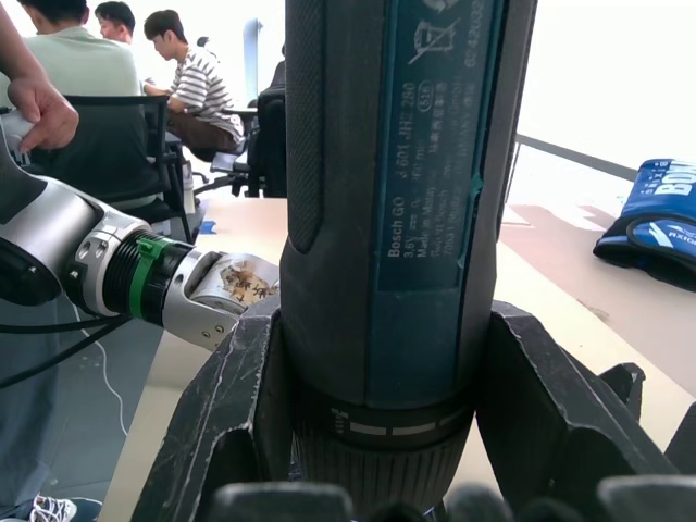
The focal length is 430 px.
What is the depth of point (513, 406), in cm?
6.8
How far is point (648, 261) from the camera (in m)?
0.52
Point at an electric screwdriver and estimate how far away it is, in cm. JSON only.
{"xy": [405, 87], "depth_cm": 5.6}
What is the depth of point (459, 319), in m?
0.07
